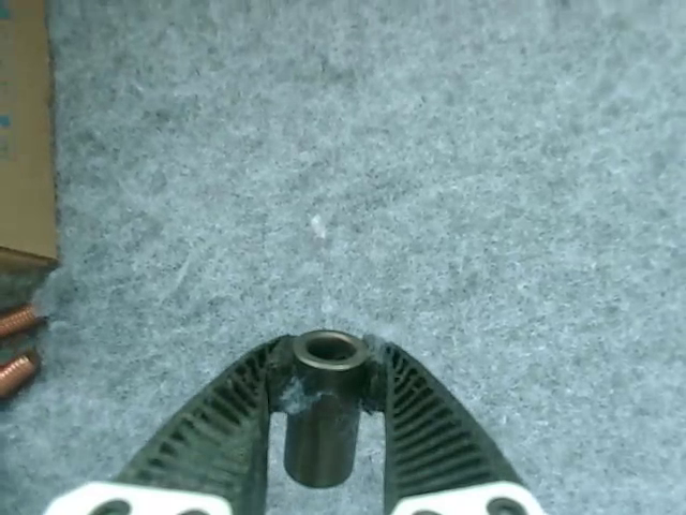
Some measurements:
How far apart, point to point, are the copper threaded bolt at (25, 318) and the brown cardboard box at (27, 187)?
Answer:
4.9 cm
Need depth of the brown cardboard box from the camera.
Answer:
17.7 cm
